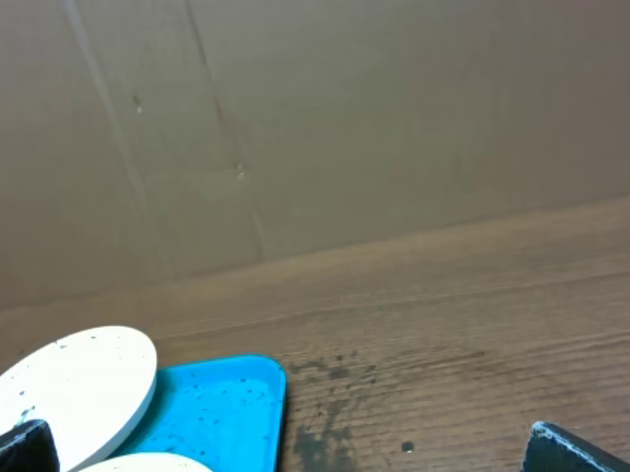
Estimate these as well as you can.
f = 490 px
* **the light blue plate located at [212, 418] forward offset from the gripper tips along the gripper's axis:** 22.9 centimetres
* **jaw tips to the white plate located at [78, 385] forward along the approach axis:** 30.1 centimetres
* **the light blue plate located at [212, 418] left/right of gripper:** left
